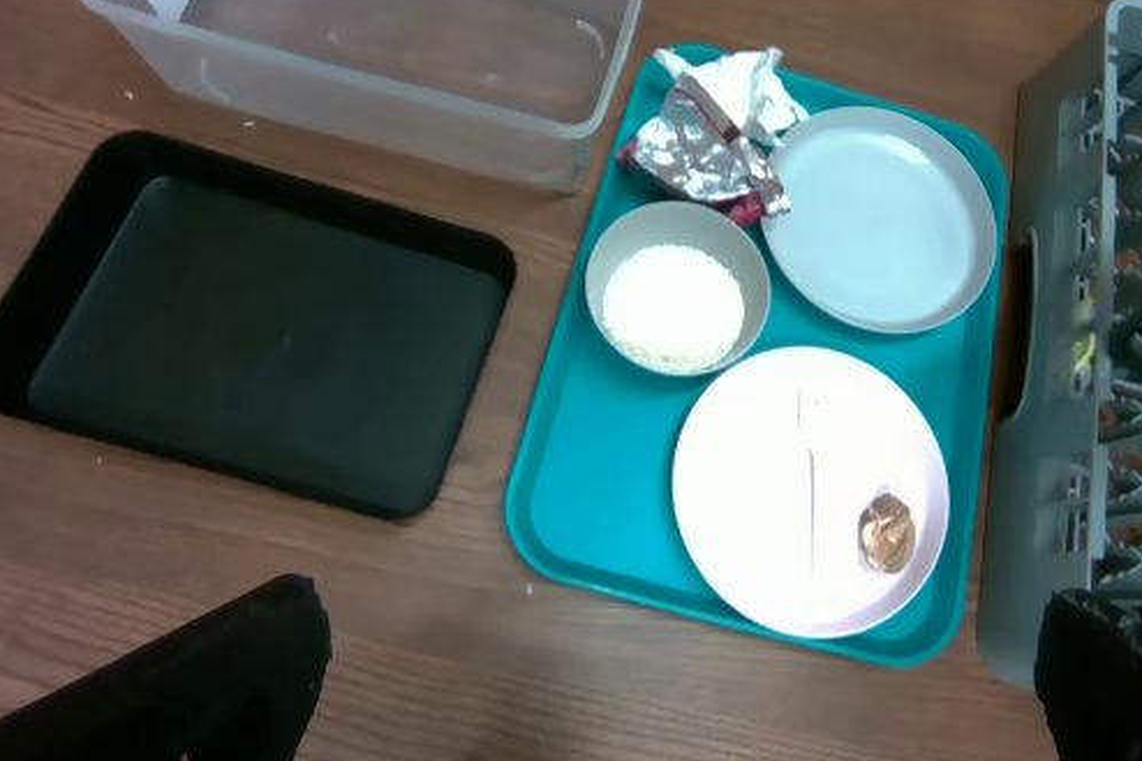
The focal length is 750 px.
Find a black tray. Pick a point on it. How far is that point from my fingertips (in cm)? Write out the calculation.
Where the fingertips would meet: at (676, 617), depth ≈ 9.5 cm
Black tray: at (246, 313), depth ≈ 48.2 cm
Forward = object depth − fingertip depth = 48.2 − 9.5 = 38.7 cm
Right of the fingertips ≈ -28.1 cm
Down from the fingertips ≈ -5.8 cm
Straight-line distance = √(forward² + right² + down²) = √(38.7² + (-28.1)² + (-5.8)²) = 48.2 cm
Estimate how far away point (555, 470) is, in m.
0.482
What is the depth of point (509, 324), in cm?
51.0
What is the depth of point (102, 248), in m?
0.475
